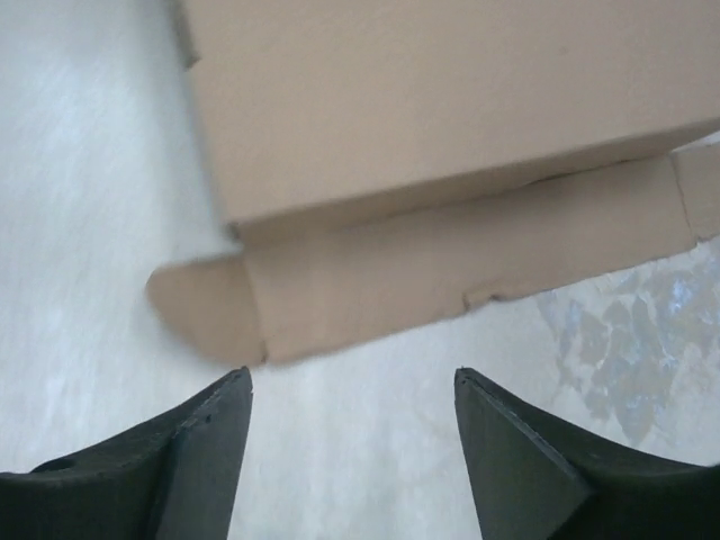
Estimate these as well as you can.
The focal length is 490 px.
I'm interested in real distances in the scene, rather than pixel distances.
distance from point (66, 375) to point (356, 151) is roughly 0.165m
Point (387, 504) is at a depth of 0.244m.
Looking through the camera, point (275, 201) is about 0.180m away.
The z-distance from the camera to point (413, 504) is 0.247m.
